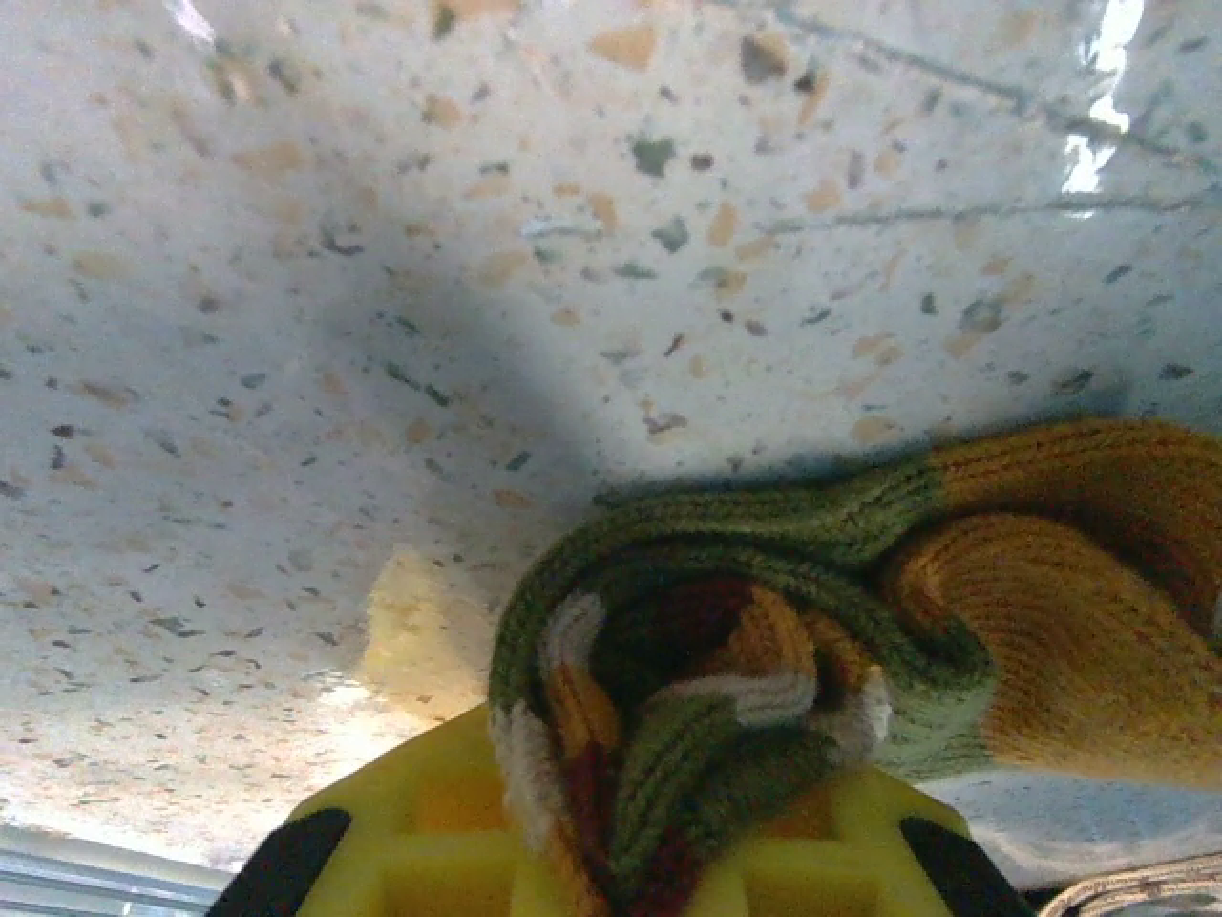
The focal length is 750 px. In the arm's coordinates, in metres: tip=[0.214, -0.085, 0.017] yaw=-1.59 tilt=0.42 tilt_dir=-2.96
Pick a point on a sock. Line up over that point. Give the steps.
Sock: pixel (764, 650)
Where the gripper would land: (613, 644)
Error right in the picture ~ 0.014 m
Error up in the picture ~ 0.025 m
Picture right, in the arm's axes = (cos(yaw), sin(yaw)) = (cos(-1.59), sin(-1.59)) = (-0.019, -1.000)
Picture up, in the arm's axes = (-sin(yaw), cos(yaw)) = (1.000, -0.019)
Move = error right * picture right + error up * picture up = 0.014 * (-0.019, -1.000) + 0.025 * (1.000, -0.019) = (0.025, -0.014) m
Goal = tip + move = (0.214, -0.085) + (0.025, -0.014) = (0.239, -0.099) m
Distance to move = sqrt(0.025**2 + (-0.014)**2) = 0.029 m
Lined up to begin with (within 0.02 m)? 0.029 >= 0.02, so no
